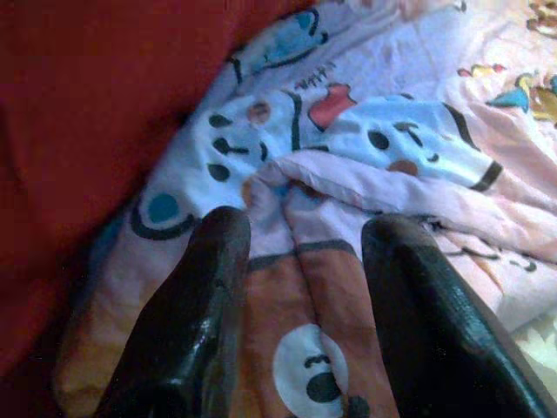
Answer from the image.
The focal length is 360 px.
the surface at (434,66) minus the surface at (218,306) depth - 39 cm
the surface at (399,39) camera distance - 43 cm
nearer of the surface at (306,137) and the surface at (29,316) - The surface at (29,316)
the surface at (291,252) distance from lens - 25 cm
depth of the surface at (449,166) - 32 cm
straight-line distance the surface at (399,39) to the surface at (449,166) - 21 cm
